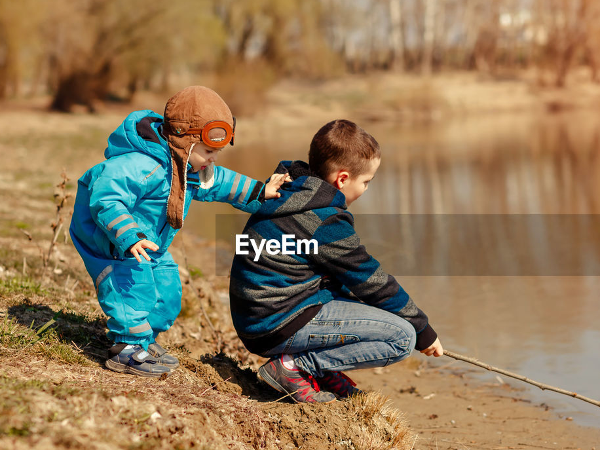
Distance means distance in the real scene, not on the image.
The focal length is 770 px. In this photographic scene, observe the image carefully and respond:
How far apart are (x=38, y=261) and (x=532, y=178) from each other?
11.2 meters

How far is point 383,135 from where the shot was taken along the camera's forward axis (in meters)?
26.0

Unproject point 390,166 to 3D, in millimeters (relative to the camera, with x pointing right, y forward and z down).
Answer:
(2112, 17765, -1371)

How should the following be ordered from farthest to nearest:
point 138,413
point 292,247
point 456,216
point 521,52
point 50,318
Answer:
point 521,52 > point 456,216 > point 50,318 > point 292,247 > point 138,413

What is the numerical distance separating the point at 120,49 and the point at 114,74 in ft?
4.22

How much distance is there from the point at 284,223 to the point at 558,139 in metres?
20.5

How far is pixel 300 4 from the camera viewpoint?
1489 inches

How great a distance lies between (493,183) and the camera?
14634mm

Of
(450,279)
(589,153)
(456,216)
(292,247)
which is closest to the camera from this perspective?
(292,247)

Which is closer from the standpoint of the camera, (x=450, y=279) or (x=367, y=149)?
(x=367, y=149)

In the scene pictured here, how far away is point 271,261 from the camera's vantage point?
3.58m

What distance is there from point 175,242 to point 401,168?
30.4 ft

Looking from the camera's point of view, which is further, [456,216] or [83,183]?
[456,216]

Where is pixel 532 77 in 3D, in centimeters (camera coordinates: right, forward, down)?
(1350, 4410, -857)

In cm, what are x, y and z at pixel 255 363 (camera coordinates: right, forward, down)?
(-30, 518, 94)

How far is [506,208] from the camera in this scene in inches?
470

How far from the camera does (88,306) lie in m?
5.12

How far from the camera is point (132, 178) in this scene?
3.54 m

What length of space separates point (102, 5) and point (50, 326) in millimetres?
26856

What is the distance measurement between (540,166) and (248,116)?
51.2 ft

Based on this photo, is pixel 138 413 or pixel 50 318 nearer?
pixel 138 413

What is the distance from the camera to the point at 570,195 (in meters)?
13.1

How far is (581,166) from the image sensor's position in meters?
16.7
